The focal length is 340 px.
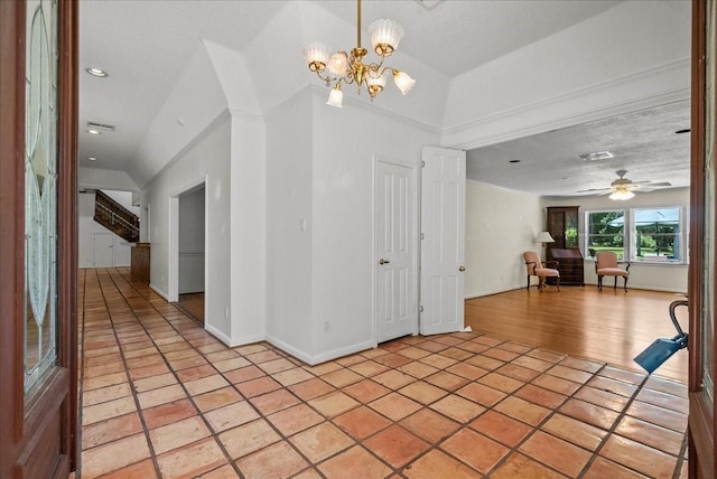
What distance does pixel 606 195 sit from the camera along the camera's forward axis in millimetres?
9008

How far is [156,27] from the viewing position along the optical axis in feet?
9.82

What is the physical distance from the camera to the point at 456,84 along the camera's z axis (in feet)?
12.8

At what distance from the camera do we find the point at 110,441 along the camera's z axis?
1.99 meters

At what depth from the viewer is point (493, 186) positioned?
7.95 meters

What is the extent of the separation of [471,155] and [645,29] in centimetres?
279

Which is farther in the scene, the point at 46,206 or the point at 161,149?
the point at 161,149

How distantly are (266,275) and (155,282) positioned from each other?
16.3 ft

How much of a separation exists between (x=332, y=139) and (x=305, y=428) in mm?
2476

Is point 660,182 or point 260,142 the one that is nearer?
point 260,142

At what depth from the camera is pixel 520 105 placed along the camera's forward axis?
3.57m

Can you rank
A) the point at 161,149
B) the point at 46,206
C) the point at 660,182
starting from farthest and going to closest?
the point at 660,182, the point at 161,149, the point at 46,206

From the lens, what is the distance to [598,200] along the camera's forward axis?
9344 millimetres

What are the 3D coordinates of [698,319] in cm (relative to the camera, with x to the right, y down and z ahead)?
(114, 27, 114)

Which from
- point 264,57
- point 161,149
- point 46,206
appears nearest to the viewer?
point 46,206

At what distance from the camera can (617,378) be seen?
2.94 metres

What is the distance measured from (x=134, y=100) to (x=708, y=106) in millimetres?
5596

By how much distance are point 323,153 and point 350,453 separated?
2.46m

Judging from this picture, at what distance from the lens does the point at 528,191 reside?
29.4 feet

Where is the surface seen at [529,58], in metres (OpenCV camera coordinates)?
(1.63, -1.73, 3.25)

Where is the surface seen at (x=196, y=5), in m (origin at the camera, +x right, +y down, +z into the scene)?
(-1.29, -1.87, 2.70)

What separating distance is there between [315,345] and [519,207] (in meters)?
7.58
